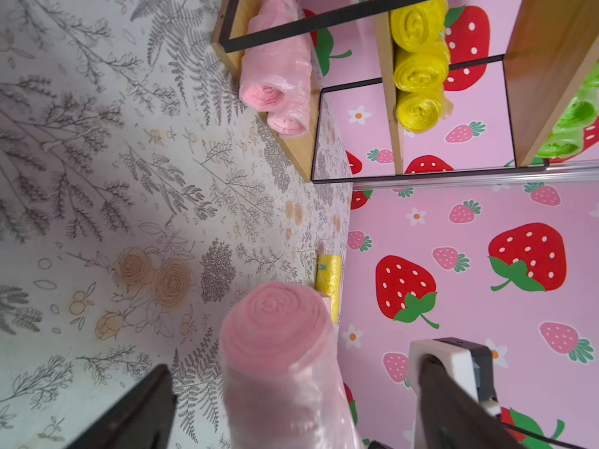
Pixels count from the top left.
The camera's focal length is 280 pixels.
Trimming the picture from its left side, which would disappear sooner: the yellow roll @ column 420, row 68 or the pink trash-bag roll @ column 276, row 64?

the pink trash-bag roll

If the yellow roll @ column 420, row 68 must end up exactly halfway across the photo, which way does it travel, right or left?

left

